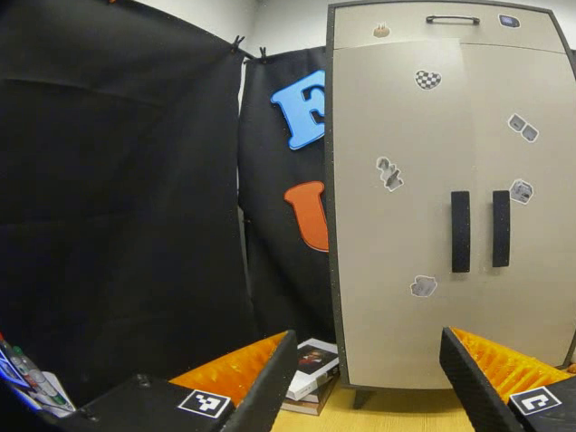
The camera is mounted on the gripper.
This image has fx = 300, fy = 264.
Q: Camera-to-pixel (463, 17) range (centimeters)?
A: Maybe 34.6 centimeters.
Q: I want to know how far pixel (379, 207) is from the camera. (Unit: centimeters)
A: It's 43.8 centimeters away.
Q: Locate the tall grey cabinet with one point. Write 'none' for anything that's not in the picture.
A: (460, 193)
